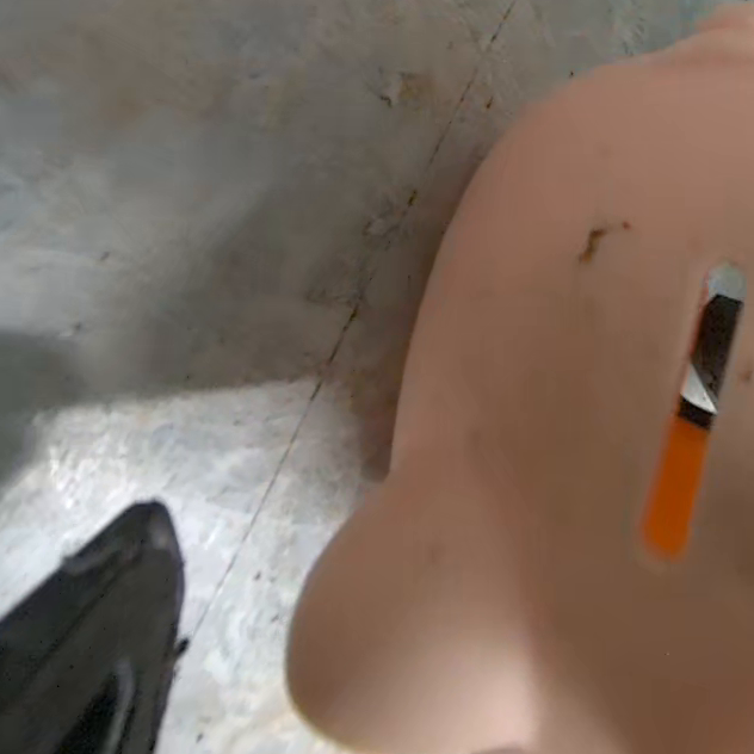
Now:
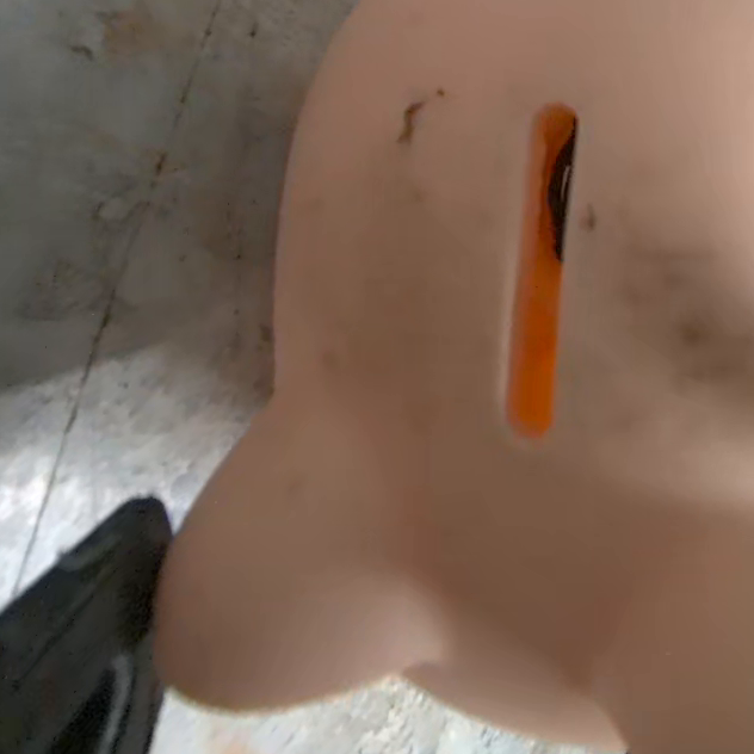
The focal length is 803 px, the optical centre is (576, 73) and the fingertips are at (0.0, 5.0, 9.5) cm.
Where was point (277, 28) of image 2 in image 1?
[504, 103]
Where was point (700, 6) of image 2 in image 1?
out of view
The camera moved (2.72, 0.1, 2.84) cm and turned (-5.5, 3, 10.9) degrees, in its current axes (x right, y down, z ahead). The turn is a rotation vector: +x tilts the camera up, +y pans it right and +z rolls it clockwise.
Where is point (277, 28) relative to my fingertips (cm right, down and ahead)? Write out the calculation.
In image 1: (504, 103)
Lens distortion: small
Without the rotation = (504, 103) rotated by (5.5, -3, -10.9) degrees = (461, 43)
Parallax in x = 461 - 277 = 184 px
Pixels from centre = 461 - 576 = -115 px
Depth = (focal length * move right - pixels from centre * move ahead) / parallax = (803 * 2.72 - (-115) * 2.84) / 184 = (2184.16 - (-326.6)) / 184 = 2510.76 / 184 = 13.6 cm
Right of the camera = (x - centre x) * depth / focal length = (277 - 576) * 13.6 / 803 = -5.1 cm
Down from the camera = (y - centre y) * depth / focal length = (28 - 73) * 13.6 / 803 = -0.8 cm
From the fingertips = (right, down, depth) - fingertips = (-5.1, -0.8, 13.6) - (0.0, 5.0, 9.5) = (-5.1, -5.8, 4.1) cm
Between the fingers? no
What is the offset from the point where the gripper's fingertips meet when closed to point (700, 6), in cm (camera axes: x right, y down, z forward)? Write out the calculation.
In image 1: out of view, so can't triangulate
Depth by eye ~ 8.9 cm
Right of the camera = (x - centre x) * depth / focal length = (700 - 576) * 8.9 / 803 = 1.4 cm
Down from the camera = (y - centre y) * depth / focal length = (6 - 73) * 8.9 / 803 = -0.7 cm
From the fingertips = (right, down, depth) - fingertips = (1.4, -0.7, 8.9) - (0.0, 5.0, 9.5) = (1.4, -5.7, -0.6) cm
Between the fingers? no
